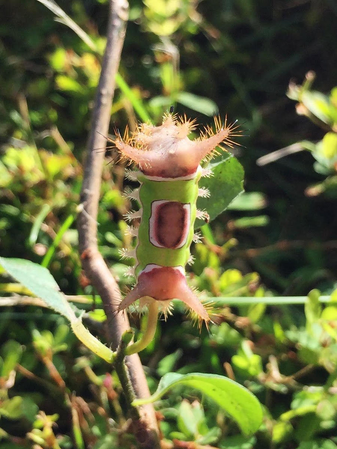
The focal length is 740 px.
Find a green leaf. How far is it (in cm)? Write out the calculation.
Location: (217, 393)
Edges: (160, 379), (261, 410)
Size in the image = sqrt((261 - 160)^2 + (410 - 379)^2) = 106 px
Actual size ≈ 1.2 cm
Distance = focal length * actual size / size in the image = 740 * 1.2 / 106 = 8.4 cm
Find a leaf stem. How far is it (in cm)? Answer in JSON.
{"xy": [92, 341], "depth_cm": 8.5}
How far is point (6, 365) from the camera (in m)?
0.109
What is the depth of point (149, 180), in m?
0.071
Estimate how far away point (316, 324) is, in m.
0.105
